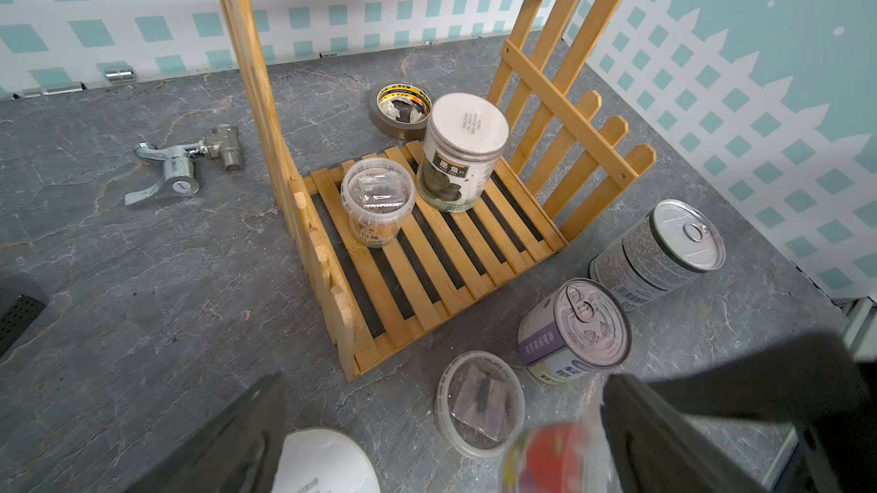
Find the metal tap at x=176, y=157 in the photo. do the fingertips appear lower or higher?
The fingertips are lower in the photo.
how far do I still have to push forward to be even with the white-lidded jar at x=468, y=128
Something like 26.6 cm.
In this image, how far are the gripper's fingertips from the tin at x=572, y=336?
About 22.4 cm.
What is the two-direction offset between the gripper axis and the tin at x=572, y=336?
The gripper should go 11.2 cm to the right and 13.0 cm down.
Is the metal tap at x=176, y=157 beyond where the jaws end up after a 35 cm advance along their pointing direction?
No.
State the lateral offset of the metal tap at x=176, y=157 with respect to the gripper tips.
Something like 27.9 cm to the left.
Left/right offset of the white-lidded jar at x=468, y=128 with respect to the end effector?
Something like 2.7 cm to the right.
